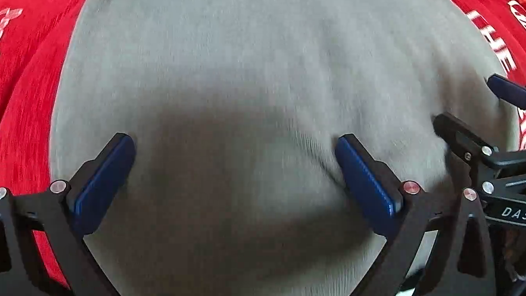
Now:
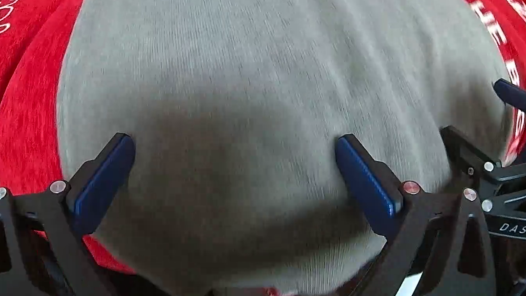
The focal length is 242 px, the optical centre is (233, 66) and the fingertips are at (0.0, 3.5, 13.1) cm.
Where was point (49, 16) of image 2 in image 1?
[41, 43]
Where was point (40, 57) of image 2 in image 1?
[33, 85]
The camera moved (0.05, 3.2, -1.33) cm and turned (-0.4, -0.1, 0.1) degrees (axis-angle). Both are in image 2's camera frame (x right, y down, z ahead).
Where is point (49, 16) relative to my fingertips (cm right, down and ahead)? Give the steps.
Same point in image 1: (41, 43)
Lens distortion: too large to triangulate
Depth ≈ 20.2 cm
Right of the camera ≈ -19.9 cm
Down from the camera ≈ -5.4 cm
From the fingertips = (right, down, depth) − fingertips = (-19.9, -5.4, 20.2) − (0.0, 3.5, 13.1) = (-19.9, -8.9, 7.1) cm
Is that point where the fingertips would close? no
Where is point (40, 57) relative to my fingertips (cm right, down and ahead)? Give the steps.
Same point in image 1: (33, 85)
Lens distortion: too large to triangulate
Depth ≈ 14.6 cm
Right of the camera ≈ -15.3 cm
Down from the camera ≈ -0.7 cm
From the fingertips = (right, down, depth) − fingertips = (-15.3, -0.7, 14.6) − (0.0, 3.5, 13.1) = (-15.3, -4.2, 1.5) cm
Is that point where the fingertips would close? no
